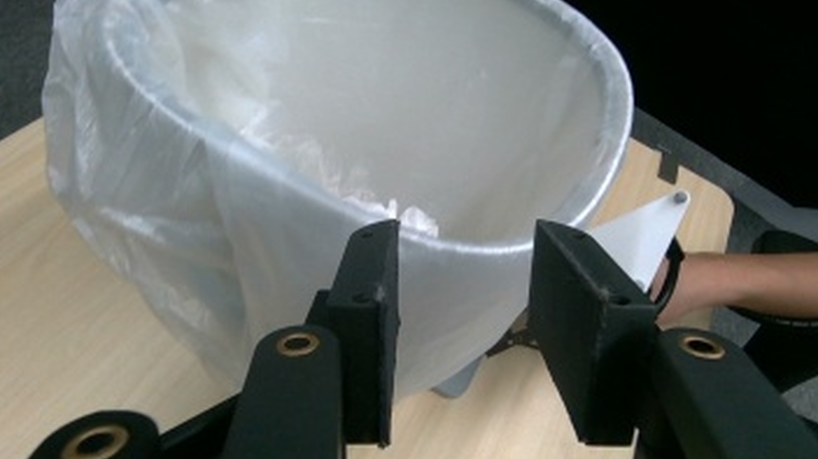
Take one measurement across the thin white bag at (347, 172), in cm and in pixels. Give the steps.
Actual size ~ 22.4 cm
Edge pixels: (50, 172), (614, 172)
Size in the image = 614 - 50 = 564 px
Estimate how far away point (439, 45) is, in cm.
29.3
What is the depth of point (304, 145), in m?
0.323
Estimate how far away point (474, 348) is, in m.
0.228
